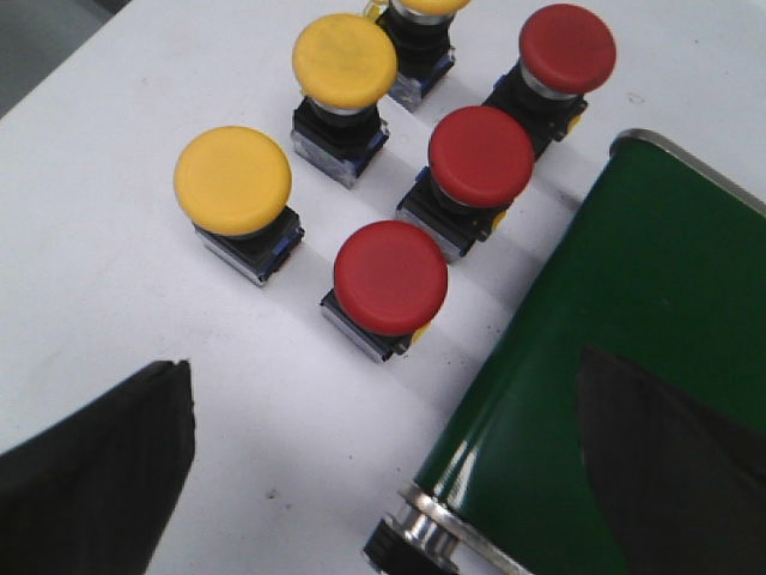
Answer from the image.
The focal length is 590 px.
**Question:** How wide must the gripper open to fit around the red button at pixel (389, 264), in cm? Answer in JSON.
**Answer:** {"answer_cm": 3.7}

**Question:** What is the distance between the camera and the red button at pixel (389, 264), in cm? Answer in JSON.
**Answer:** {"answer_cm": 19.2}

